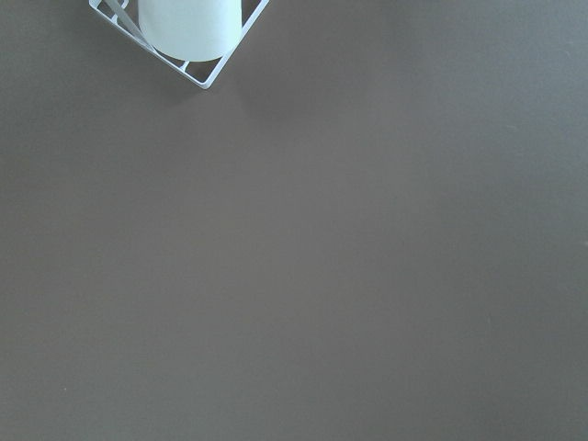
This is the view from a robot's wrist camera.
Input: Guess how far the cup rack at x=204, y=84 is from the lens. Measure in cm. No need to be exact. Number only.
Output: 41
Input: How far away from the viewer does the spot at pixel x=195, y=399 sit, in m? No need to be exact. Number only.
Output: 0.42
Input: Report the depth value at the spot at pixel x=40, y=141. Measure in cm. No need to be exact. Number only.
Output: 41
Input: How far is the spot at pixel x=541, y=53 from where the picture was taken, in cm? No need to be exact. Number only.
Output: 42
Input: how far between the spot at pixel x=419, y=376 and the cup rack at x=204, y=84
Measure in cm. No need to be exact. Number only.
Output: 35
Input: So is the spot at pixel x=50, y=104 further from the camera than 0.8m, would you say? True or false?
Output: false
